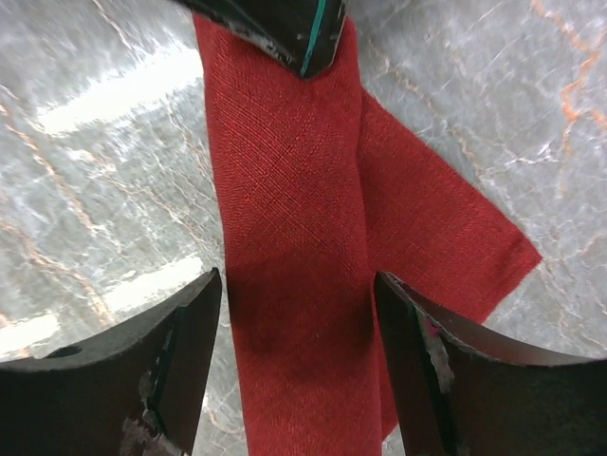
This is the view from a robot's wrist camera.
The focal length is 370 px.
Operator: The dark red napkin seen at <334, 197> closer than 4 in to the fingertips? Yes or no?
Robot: Yes
